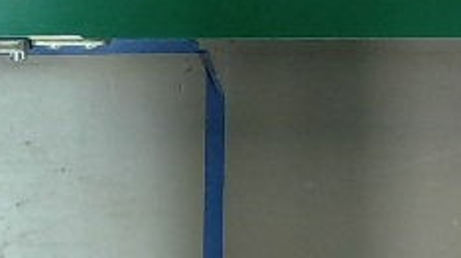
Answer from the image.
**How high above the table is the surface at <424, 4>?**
71 mm.

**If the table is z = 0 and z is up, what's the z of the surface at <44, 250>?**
0 mm.

